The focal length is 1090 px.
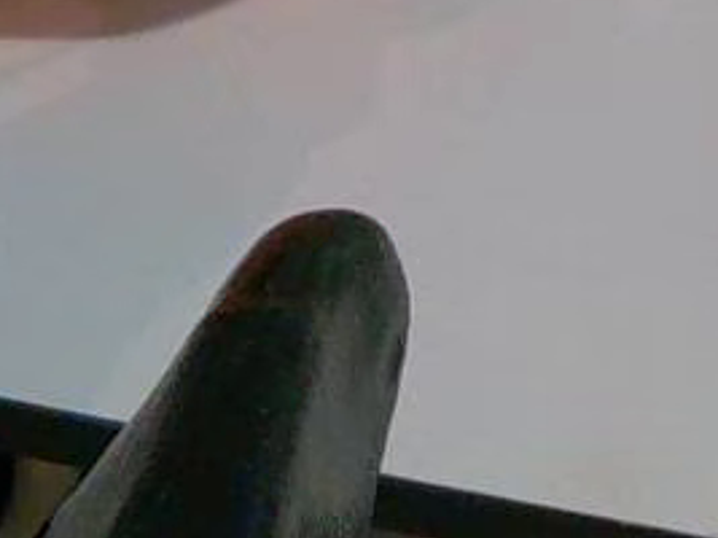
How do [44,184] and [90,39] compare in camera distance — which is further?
[90,39]

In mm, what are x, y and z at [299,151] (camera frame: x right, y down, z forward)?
(-14, -30, 275)

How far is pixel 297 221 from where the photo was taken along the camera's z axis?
3.72 inches

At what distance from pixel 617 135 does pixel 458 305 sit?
0.266 ft

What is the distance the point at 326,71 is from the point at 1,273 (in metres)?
0.106

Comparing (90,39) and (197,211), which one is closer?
(197,211)

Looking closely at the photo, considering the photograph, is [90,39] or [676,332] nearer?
[676,332]

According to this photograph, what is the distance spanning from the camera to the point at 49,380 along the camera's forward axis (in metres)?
0.217

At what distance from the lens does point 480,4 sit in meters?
0.335

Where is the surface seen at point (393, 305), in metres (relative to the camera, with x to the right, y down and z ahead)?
(0.003, 0.003, 0.101)

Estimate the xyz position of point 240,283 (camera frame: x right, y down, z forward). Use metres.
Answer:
(-0.009, 0.001, 0.084)

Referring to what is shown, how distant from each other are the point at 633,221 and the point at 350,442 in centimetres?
19.0

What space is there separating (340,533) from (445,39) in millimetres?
258

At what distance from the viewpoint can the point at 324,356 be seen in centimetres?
7.6

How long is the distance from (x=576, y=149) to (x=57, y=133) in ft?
0.426

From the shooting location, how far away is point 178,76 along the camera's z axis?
0.297 metres

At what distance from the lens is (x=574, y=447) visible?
0.208 m

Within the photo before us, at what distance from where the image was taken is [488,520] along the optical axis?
0.203 metres

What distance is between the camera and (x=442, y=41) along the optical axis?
318mm

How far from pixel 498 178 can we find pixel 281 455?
20.9 cm

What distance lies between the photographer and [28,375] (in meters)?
0.218
